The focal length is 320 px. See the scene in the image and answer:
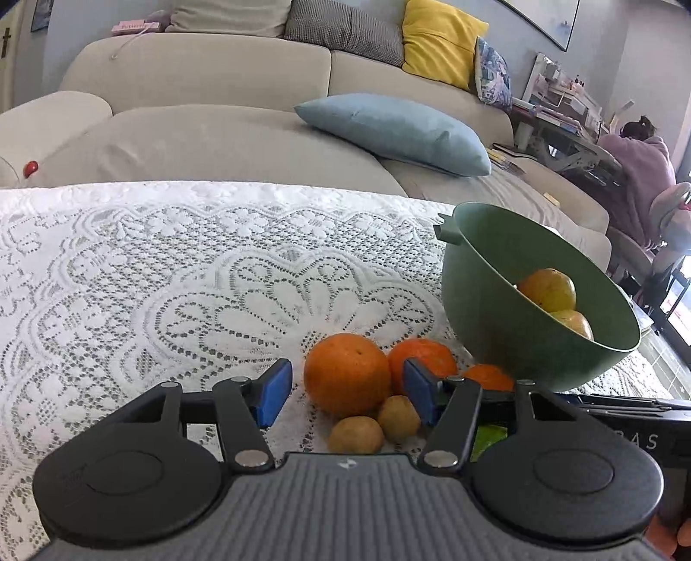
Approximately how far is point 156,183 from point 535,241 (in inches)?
17.83

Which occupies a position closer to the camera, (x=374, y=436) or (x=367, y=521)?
(x=367, y=521)

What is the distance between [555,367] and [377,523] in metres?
0.179

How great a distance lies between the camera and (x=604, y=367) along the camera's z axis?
16.3 centimetres

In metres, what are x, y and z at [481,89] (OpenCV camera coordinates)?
(0.606, -0.901, 1.161)

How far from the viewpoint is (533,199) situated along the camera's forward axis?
0.798m

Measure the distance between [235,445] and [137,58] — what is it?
3.966ft

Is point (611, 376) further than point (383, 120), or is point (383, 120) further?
point (383, 120)

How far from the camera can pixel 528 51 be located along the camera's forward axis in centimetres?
122.4

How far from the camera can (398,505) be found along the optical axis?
0.048 meters

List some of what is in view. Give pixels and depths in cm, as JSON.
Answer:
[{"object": "bowl", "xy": [518, 345], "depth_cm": 17.9}]

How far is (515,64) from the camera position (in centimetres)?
127.7

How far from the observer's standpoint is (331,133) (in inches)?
26.65

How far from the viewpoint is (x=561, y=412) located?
70 millimetres

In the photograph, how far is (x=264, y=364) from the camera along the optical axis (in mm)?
188

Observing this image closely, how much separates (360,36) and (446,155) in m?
0.758

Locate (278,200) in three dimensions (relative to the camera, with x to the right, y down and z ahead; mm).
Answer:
(-82, -106, 369)

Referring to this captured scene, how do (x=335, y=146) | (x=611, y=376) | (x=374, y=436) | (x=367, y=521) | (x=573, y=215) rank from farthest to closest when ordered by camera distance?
(x=573, y=215)
(x=335, y=146)
(x=611, y=376)
(x=374, y=436)
(x=367, y=521)
